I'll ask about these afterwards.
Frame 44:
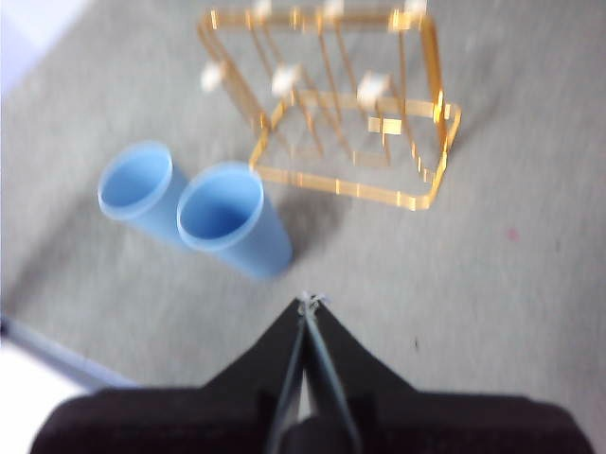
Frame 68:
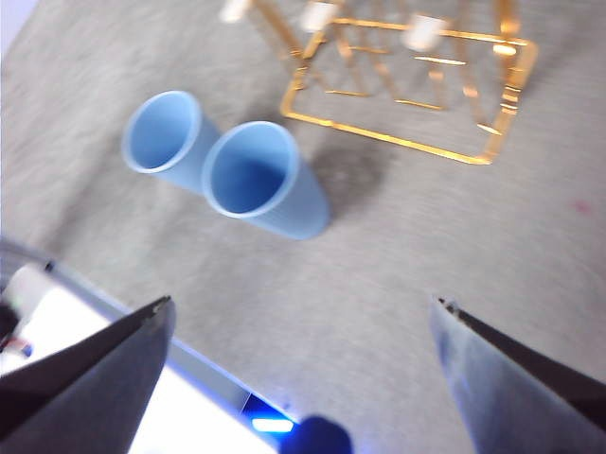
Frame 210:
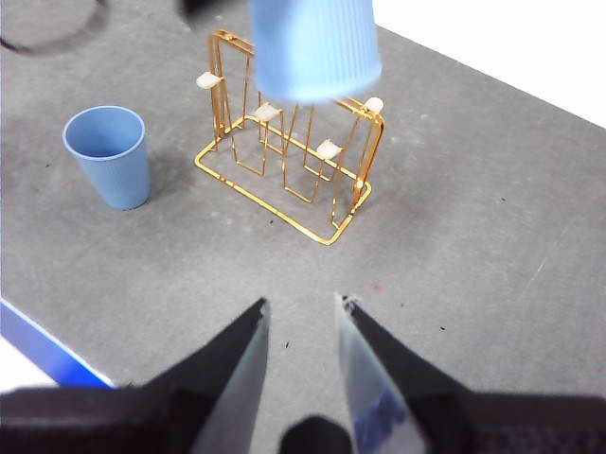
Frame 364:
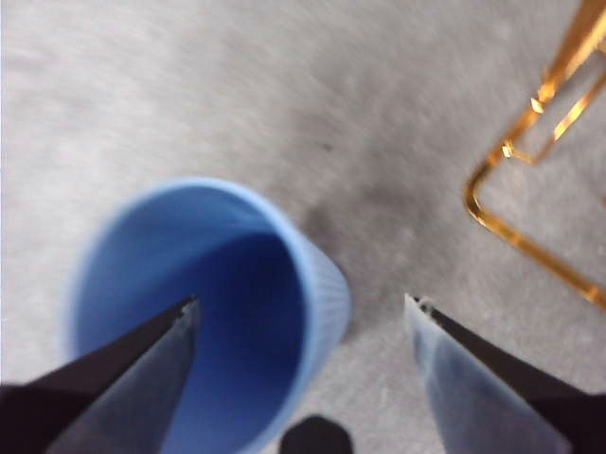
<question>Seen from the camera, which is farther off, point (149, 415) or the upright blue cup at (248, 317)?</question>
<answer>Between point (149, 415) and the upright blue cup at (248, 317), the one lying at greater depth is the upright blue cup at (248, 317).</answer>
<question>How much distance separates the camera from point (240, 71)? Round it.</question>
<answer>Measured from the camera, point (240, 71) is 26 centimetres away.</answer>
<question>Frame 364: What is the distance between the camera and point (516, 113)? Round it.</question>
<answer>Relative to the camera, point (516, 113) sits at a depth of 21 centimetres.</answer>
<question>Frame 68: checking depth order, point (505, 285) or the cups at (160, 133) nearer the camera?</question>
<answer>Between the cups at (160, 133) and point (505, 285), the nearer to the camera turns out to be point (505, 285).</answer>
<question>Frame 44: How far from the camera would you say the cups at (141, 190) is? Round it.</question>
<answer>Relative to the camera, the cups at (141, 190) sits at a depth of 47 centimetres.</answer>
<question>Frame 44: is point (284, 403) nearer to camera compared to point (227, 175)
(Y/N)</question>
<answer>Y</answer>
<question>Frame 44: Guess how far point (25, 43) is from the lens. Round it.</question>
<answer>Point (25, 43) sits 84 centimetres from the camera.</answer>
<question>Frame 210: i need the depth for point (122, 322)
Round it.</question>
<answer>The camera is separated from point (122, 322) by 46 centimetres.</answer>
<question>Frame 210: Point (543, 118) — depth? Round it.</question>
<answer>The camera sees point (543, 118) at a depth of 75 centimetres.</answer>
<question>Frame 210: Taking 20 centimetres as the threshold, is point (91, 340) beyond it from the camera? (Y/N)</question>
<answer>Y</answer>
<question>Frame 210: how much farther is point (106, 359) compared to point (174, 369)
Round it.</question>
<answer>Depth-wise, point (106, 359) exceeds point (174, 369) by 35 centimetres.</answer>
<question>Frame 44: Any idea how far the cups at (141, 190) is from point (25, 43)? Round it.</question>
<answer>From the cups at (141, 190) to point (25, 43) it is 61 centimetres.</answer>
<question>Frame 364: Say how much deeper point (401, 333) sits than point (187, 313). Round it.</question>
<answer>Point (401, 333) is farther from the camera than point (187, 313) by 9 centimetres.</answer>
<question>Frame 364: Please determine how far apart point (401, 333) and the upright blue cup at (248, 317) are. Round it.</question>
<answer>The segment joining point (401, 333) and the upright blue cup at (248, 317) has a length of 8 centimetres.</answer>
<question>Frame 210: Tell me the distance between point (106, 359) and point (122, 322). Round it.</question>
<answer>distance from point (106, 359) to point (122, 322) is roughly 4 centimetres</answer>
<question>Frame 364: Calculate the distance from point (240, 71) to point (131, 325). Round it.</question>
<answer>The actual distance between point (240, 71) and point (131, 325) is close to 17 centimetres.</answer>
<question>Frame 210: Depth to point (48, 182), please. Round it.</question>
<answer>Along the camera's viewing axis, point (48, 182) is 54 centimetres out.</answer>
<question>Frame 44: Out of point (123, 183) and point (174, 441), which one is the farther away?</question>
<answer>Looking at point (123, 183) and point (174, 441), the one further back is point (123, 183).</answer>
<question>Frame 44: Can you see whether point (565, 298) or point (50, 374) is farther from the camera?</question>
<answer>Of the two, point (565, 298) and point (50, 374), the farther is point (50, 374).</answer>
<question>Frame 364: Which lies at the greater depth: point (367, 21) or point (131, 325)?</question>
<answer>In terms of distance to the camera, between point (367, 21) and point (131, 325) the larger belongs to point (367, 21).</answer>
